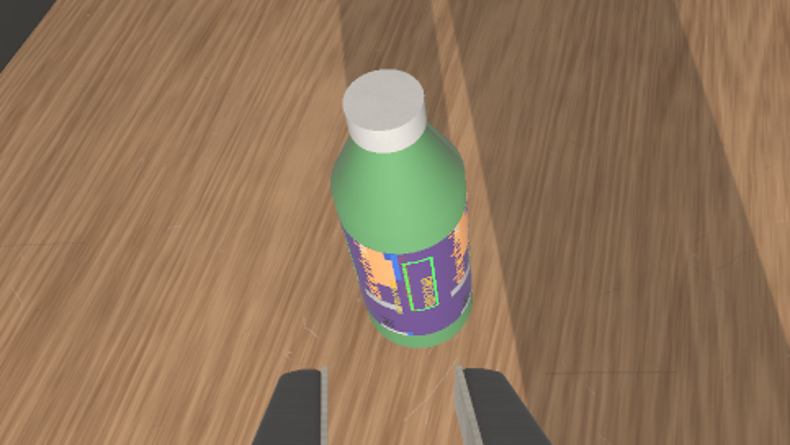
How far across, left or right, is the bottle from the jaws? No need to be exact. 0.02 metres to the right
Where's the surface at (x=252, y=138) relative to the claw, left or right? left
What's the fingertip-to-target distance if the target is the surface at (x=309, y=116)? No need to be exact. 0.37 metres
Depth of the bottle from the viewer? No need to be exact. 0.29 metres
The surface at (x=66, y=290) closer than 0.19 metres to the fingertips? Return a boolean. false
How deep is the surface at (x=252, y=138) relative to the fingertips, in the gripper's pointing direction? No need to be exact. 0.36 metres
